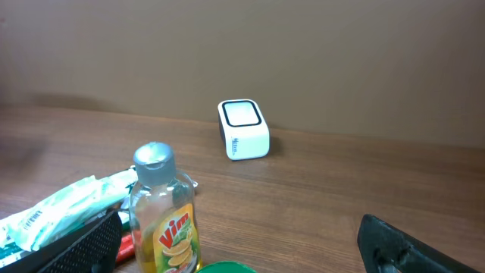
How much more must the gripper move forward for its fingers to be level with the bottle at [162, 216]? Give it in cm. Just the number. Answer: 8.3
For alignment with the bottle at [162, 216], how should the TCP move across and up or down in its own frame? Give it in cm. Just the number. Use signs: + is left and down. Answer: (+6.4, +7.2)
